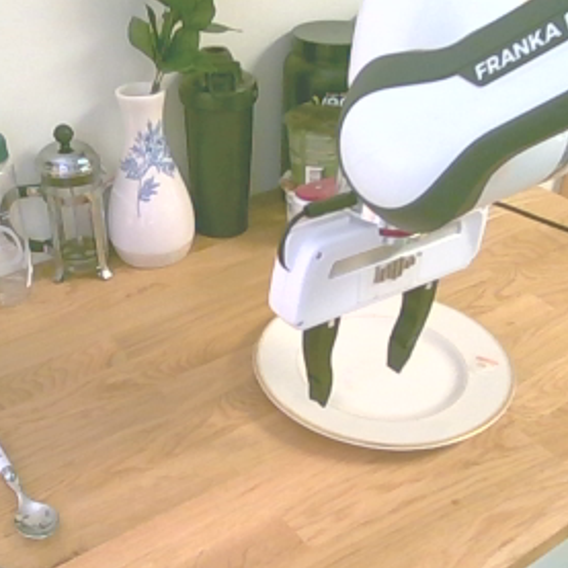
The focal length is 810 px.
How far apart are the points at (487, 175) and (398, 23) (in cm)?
15.1
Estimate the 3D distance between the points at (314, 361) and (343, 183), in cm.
15.4
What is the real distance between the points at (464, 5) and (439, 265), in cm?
22.3
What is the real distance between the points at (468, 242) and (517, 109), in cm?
29.2
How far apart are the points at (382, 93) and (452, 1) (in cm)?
11.2
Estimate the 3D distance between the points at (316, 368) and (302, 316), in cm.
8.2
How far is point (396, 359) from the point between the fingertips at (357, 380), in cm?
4.2
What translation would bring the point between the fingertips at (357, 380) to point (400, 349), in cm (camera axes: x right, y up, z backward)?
3.8, 2.7, -0.1
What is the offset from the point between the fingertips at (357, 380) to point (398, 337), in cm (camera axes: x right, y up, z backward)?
3.6, 3.8, 0.1
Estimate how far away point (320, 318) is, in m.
0.611
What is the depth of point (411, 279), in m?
0.646
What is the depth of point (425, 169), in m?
0.417
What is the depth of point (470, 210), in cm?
43.8
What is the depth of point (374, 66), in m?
0.440
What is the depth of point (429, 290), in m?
0.680
